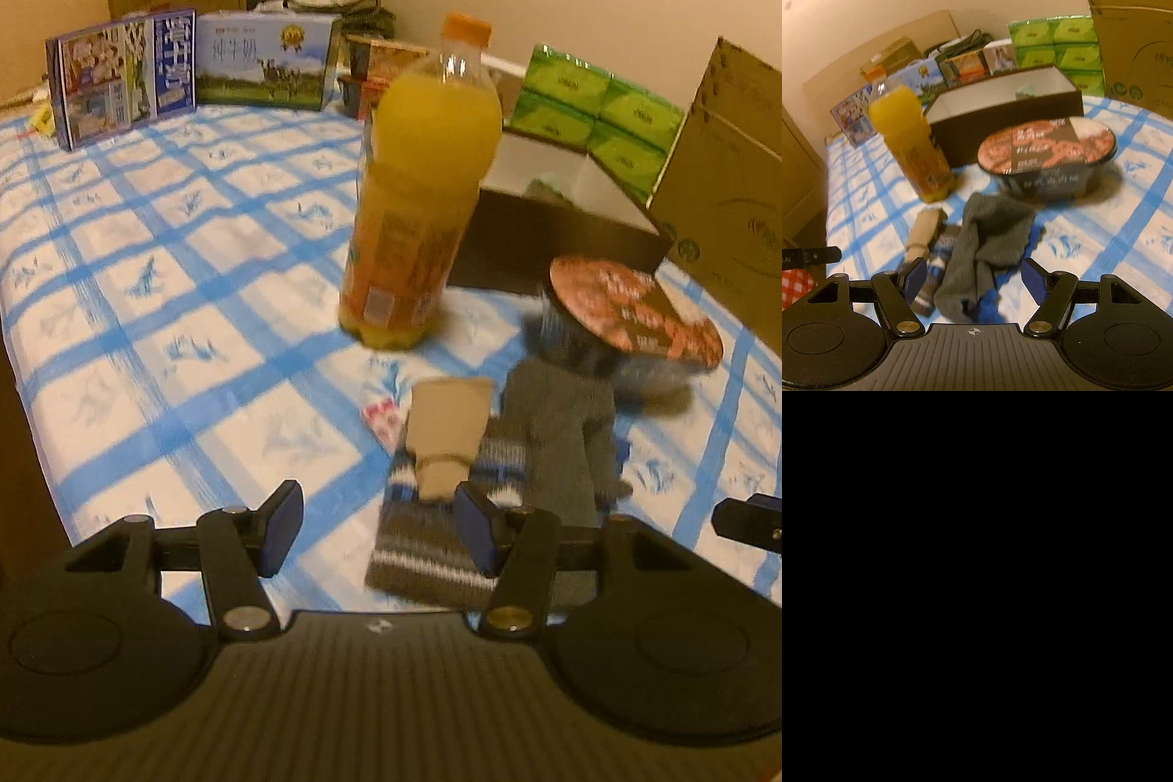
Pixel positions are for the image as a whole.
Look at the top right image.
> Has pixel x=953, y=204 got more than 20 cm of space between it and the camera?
Yes.
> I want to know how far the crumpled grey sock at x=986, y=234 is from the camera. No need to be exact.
Roughly 29 cm.
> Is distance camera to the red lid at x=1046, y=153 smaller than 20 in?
Yes.
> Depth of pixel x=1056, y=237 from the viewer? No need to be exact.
Roughly 30 cm.
